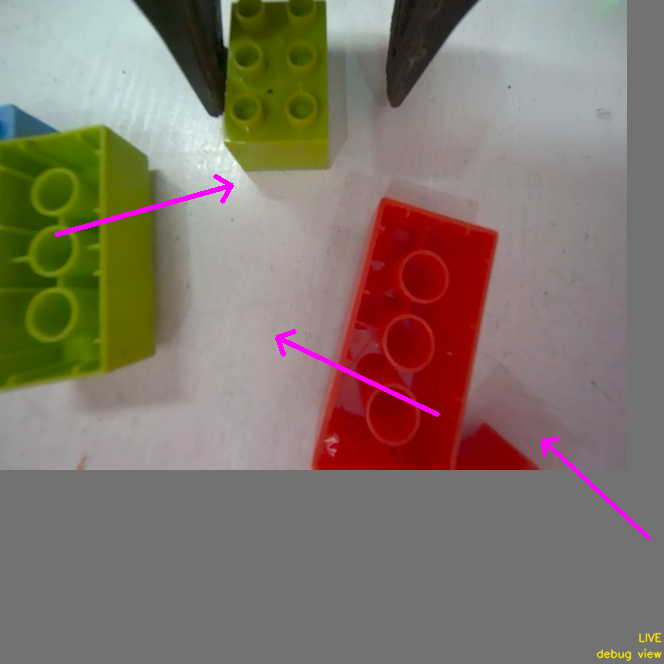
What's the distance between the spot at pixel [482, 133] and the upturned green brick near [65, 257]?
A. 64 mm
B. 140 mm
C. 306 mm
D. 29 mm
B

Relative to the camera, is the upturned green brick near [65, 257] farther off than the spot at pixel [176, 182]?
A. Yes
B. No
B

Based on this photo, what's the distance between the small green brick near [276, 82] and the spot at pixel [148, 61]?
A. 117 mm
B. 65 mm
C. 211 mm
B

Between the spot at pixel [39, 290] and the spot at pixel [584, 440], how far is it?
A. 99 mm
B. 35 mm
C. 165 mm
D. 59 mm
C

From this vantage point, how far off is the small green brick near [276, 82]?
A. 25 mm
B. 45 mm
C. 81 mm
C

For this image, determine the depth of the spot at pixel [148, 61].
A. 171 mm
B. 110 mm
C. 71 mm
B

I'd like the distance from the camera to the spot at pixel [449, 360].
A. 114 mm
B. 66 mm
B

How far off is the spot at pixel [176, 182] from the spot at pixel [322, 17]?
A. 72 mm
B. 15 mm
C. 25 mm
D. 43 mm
A

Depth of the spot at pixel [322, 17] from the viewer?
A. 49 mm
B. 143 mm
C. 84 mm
C

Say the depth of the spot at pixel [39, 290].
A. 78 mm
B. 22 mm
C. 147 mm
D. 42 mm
A

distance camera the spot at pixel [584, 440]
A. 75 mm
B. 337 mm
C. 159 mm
A

